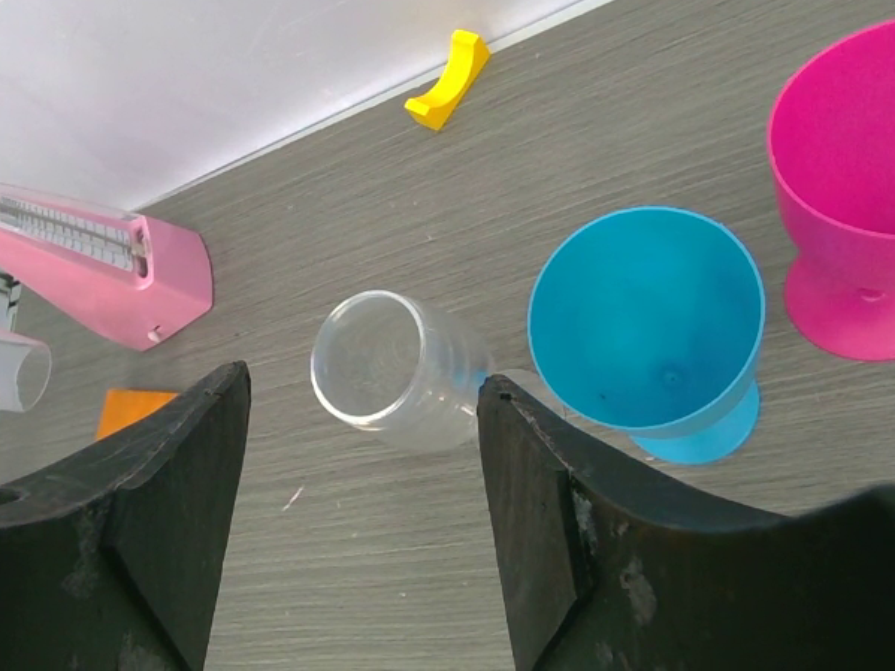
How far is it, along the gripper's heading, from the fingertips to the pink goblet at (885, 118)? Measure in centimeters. 13.6 cm
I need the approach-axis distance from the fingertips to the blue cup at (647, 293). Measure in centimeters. 11.2 cm
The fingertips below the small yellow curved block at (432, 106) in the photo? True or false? true
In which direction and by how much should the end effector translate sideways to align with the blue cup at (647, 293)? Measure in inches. right by 5.0 in
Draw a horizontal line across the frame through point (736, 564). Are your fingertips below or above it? above
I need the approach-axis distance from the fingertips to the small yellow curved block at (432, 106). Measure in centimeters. 36.8 cm
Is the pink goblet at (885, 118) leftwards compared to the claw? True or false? false
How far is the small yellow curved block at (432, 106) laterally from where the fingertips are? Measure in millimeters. right by 49 mm
